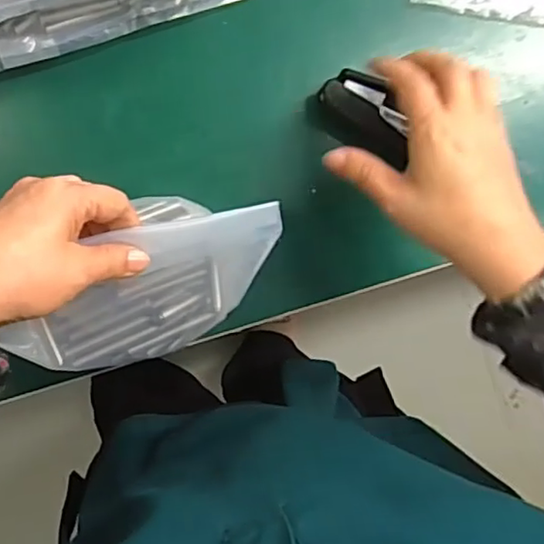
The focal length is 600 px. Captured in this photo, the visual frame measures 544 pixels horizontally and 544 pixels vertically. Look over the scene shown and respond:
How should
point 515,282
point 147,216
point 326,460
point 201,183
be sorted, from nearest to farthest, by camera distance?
1. point 326,460
2. point 515,282
3. point 147,216
4. point 201,183

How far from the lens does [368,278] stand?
1.497 feet

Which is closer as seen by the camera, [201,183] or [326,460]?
[326,460]

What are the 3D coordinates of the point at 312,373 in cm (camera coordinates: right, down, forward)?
(2.7, 7.7, 50.0)

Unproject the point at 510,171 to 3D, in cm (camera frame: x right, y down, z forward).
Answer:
(12.8, -5.8, 35.6)

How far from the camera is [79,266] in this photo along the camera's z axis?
0.273 metres

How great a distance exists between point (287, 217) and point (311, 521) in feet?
0.848

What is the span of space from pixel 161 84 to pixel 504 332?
28.9cm

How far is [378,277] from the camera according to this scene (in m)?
0.455

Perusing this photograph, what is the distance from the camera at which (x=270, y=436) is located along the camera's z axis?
33.7cm

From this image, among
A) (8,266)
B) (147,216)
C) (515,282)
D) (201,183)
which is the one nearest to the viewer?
(8,266)

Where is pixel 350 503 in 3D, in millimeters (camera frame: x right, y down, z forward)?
(27, 86, 250)

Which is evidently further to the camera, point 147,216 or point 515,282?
point 147,216

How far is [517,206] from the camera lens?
34.3cm

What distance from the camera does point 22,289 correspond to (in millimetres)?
255

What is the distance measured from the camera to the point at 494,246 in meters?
0.327

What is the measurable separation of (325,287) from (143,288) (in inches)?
6.06

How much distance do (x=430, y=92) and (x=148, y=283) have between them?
19.4cm

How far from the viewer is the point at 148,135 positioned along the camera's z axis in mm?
457

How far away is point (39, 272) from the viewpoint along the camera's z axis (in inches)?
10.20

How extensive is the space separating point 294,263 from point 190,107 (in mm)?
143

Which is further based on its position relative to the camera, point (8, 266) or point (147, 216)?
point (147, 216)

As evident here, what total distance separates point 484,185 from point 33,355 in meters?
0.268
